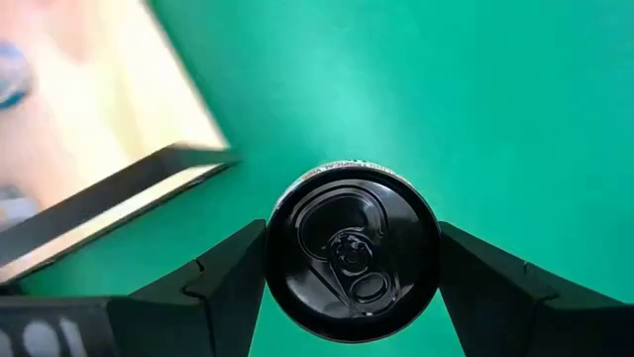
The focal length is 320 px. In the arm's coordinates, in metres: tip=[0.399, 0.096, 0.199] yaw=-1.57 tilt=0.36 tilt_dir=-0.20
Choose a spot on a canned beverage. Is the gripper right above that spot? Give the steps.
Canned beverage: at (353, 239)
Where the gripper would land: (352, 234)
Gap right in the image: about -0.002 m
Gap up in the image: about 0.000 m
Image right, in the arm's axes = (cos(yaw), sin(yaw)) = (cos(-1.57), sin(-1.57)) = (0.001, -1.000)
Image up, in the arm's axes = (-sin(yaw), cos(yaw)) = (1.000, 0.001)
Move = gap right * image right + gap up * image up = -0.002 * (0.001, -1.000) + 0.000 * (1.000, 0.001) = (0.000, 0.002) m
New position = tip + move = (0.399, 0.096) + (0.000, 0.002) = (0.399, 0.098) m
Length of the move = sqrt(0.000^2 + 0.002^2) = 0.002 m
Lined up (within 0.02 m)? 0.002 < 0.02, so yes
